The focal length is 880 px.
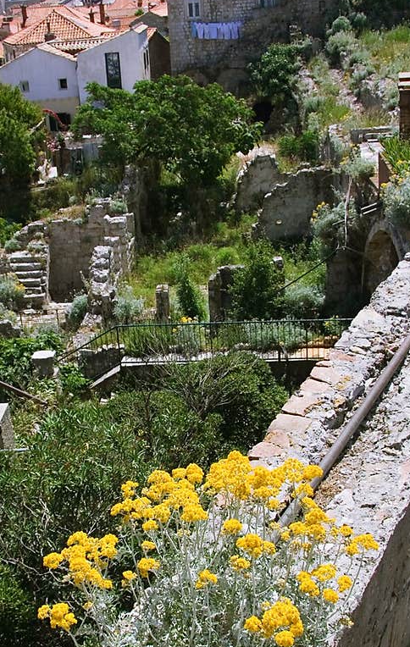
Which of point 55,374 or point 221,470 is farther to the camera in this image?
point 55,374

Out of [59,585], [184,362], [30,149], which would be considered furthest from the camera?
[30,149]

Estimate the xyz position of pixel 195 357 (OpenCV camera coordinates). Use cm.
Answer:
(-17, 59, 1487)

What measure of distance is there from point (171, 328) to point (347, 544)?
12192 millimetres

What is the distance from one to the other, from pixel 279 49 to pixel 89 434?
26.3 m

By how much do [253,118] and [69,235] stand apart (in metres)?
11.3

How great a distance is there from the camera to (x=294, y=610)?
315 cm

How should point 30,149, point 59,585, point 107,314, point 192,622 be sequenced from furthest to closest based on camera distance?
point 30,149
point 107,314
point 59,585
point 192,622

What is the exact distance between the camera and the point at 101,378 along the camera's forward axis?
51.4 feet

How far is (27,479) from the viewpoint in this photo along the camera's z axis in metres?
8.13

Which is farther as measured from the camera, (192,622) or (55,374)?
(55,374)

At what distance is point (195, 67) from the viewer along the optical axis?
36770mm

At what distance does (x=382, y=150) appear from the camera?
1744 centimetres

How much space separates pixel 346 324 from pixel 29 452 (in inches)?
323

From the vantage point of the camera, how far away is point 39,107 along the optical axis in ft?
115

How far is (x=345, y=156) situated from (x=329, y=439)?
16.8 meters

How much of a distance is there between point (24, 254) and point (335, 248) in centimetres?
855

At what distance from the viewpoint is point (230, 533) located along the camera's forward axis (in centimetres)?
360

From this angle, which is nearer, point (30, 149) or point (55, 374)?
point (55, 374)

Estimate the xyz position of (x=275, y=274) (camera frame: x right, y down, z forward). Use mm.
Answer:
(1407, -960, 17925)

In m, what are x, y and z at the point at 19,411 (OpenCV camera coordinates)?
(-3.20, 1.50, 14.86)

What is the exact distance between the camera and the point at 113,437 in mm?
9390

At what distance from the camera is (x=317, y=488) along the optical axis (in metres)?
4.47
